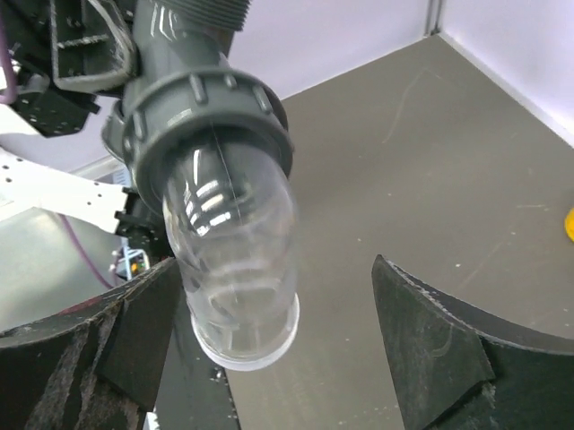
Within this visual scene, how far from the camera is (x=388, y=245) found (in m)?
0.597

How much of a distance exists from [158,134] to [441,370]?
0.355 ft

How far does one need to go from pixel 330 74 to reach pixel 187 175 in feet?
2.752

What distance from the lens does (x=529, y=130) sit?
2.161 ft

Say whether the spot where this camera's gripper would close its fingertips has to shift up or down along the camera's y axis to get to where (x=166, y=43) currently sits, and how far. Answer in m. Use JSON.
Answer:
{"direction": "up", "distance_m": 0.103}

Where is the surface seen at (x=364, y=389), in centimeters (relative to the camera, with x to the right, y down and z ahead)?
(11.0, 24.3, 49.5)

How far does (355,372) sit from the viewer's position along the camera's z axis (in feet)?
1.667

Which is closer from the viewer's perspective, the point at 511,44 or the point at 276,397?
the point at 276,397

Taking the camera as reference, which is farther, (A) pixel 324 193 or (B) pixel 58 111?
(A) pixel 324 193

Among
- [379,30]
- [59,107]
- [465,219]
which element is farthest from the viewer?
[379,30]

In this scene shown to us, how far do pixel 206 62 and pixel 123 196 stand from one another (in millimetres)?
447

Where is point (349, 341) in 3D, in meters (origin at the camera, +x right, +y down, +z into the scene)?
(0.095, 0.188, 0.531)

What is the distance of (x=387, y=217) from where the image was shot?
62.4cm

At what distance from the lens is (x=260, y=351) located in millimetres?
162

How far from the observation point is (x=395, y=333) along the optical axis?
12.1 centimetres

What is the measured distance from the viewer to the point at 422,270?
561 millimetres

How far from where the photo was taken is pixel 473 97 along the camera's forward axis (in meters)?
0.725

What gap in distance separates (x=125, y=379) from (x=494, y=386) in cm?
8.9

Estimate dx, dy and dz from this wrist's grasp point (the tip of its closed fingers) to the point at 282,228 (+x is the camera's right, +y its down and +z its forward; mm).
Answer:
(2, -16, -23)

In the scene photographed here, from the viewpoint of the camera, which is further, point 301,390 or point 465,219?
point 465,219

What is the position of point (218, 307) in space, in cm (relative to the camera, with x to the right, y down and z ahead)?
(-2.6, 3.5, 13.5)

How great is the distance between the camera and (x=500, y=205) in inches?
23.41

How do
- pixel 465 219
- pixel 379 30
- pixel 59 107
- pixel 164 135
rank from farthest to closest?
pixel 379 30, pixel 465 219, pixel 59 107, pixel 164 135

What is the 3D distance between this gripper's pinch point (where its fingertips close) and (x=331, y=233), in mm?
487

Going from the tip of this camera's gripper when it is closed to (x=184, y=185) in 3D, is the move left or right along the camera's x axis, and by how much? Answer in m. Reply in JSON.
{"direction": "left", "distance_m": 0.032}

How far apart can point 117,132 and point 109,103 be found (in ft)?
2.078

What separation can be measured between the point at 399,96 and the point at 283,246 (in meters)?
0.738
